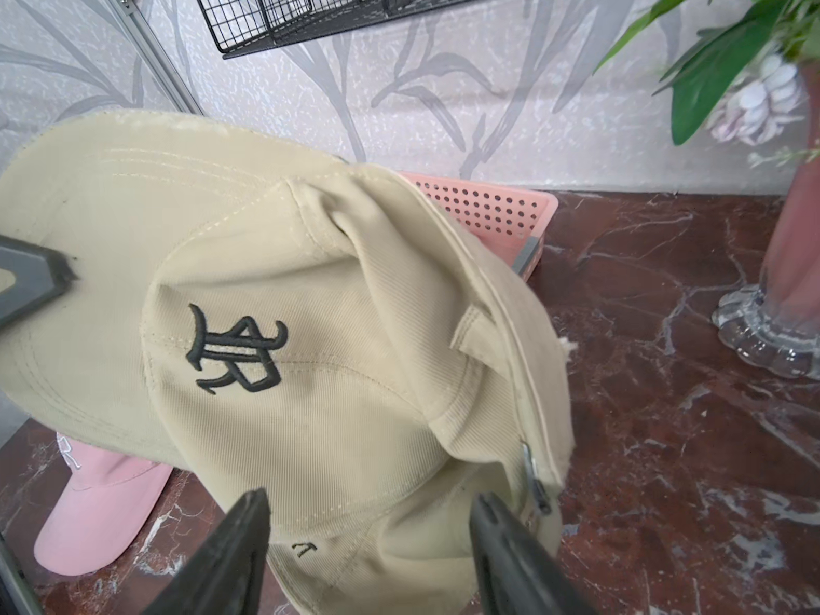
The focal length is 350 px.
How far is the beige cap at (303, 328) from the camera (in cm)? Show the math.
Real size ≈ 14.1 cm
Edges: (197, 474), (409, 183)
Size in the image = √((409 − 197)² + (474 − 183)²) = 360 px
Depth = focal length × real size ÷ size in the image = 350 × 14.1 ÷ 360 = 13.7 cm
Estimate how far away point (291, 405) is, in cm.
15.1
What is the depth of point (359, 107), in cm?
60.3
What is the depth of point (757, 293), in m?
0.312
